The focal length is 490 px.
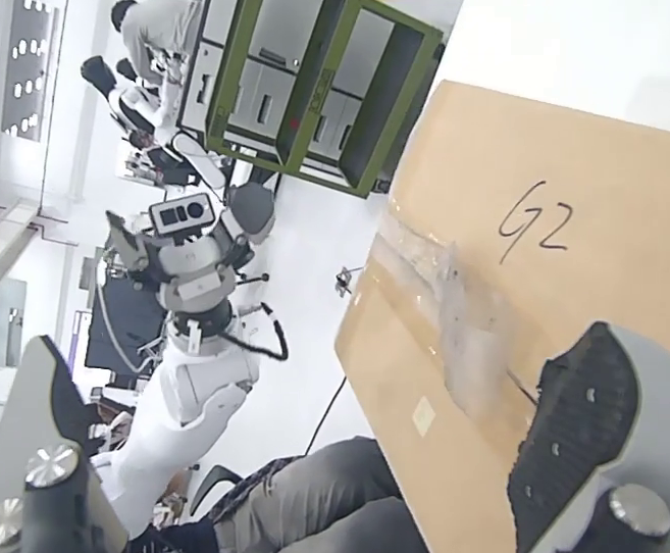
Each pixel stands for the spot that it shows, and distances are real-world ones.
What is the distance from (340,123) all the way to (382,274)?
184.8 centimetres

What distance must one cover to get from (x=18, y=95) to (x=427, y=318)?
7.368m

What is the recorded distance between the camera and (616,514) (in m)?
0.067

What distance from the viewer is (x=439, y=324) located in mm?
309

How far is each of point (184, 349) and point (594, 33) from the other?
19.36 inches

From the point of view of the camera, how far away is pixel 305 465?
1.085 meters

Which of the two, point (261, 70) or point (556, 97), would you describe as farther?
point (261, 70)

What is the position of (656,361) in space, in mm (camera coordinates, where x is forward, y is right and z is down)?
(83, 55, 15)

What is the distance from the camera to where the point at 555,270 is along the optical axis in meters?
0.232

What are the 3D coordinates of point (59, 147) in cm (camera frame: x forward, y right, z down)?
(616.2, -353.2, -162.9)

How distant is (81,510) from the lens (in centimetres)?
7.4

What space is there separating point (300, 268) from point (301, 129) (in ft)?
3.697

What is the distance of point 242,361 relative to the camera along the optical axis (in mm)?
533

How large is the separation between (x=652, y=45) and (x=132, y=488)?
0.722 m

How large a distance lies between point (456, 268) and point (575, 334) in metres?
0.097

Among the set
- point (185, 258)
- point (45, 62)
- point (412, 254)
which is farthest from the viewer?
point (45, 62)

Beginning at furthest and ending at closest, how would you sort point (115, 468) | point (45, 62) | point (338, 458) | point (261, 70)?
point (45, 62)
point (261, 70)
point (338, 458)
point (115, 468)

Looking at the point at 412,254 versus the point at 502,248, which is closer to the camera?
the point at 502,248

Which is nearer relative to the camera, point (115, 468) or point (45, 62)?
point (115, 468)

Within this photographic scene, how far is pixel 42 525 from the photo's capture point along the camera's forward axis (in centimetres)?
6.9

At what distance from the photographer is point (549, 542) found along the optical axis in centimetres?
7.4

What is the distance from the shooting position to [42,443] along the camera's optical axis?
85 mm

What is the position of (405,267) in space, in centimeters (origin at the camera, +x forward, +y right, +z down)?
(35.7, 4.9, -0.4)
